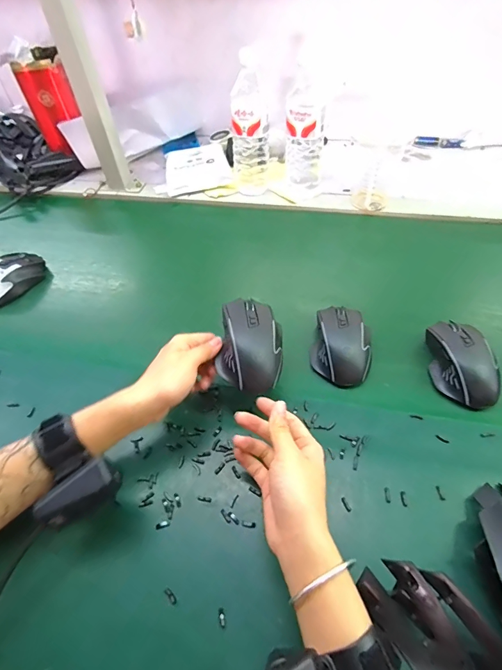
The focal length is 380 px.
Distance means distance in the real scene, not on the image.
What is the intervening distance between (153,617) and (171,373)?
205 mm

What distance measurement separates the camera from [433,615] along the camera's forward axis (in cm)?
29.0

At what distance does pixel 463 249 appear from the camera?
60.4cm

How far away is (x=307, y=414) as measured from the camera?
430mm

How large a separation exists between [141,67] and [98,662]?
39.60 inches

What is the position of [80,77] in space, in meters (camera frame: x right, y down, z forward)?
(-0.286, -0.431, 0.637)

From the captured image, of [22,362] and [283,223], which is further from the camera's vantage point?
[283,223]

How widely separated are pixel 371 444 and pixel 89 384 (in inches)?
14.19

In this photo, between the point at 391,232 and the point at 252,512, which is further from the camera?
the point at 391,232

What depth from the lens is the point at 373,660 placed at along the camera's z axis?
0.245 metres

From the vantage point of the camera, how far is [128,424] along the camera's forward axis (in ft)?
1.177

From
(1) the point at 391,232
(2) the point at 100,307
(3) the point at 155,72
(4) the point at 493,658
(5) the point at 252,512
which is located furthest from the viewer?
(3) the point at 155,72

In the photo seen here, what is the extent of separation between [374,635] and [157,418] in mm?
246

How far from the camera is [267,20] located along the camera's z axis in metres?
0.715

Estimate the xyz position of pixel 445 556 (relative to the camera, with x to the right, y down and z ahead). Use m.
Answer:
(0.167, 0.190, 0.325)

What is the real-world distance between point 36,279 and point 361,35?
740 mm

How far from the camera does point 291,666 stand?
9.04 inches

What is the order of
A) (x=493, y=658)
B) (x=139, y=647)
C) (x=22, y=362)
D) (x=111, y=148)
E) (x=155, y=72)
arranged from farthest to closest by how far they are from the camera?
(x=155, y=72)
(x=111, y=148)
(x=22, y=362)
(x=139, y=647)
(x=493, y=658)

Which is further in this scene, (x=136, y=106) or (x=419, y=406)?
(x=136, y=106)

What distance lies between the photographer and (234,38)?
74.9 centimetres

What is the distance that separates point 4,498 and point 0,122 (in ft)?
3.216

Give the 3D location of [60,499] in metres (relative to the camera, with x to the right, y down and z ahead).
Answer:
(-0.161, 0.139, 0.322)

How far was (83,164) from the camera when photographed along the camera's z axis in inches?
32.92
